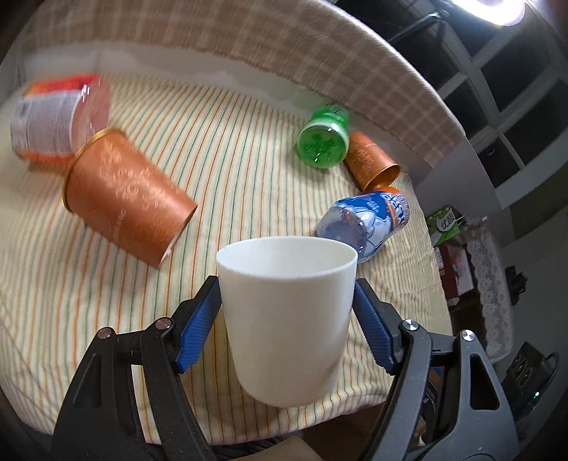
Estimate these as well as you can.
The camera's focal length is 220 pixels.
Is the spot at pixel (217,197) nearer the camera than the spot at pixel (143,248), or is it the reverse? Answer in JSON.
Answer: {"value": "spot at pixel (143,248)"}
Is the spot at pixel (167,301) nearer the camera than the spot at pixel (335,46), or is it the reverse? Answer in JSON.
Answer: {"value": "spot at pixel (167,301)"}
Is the spot at pixel (216,403) nearer the camera than the spot at pixel (427,112), or is it the reverse? Answer in JSON.
Answer: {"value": "spot at pixel (216,403)"}
How far back from the lens is the spot at pixel (100,281)? [centimetres] Answer in JSON.
Answer: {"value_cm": 11}
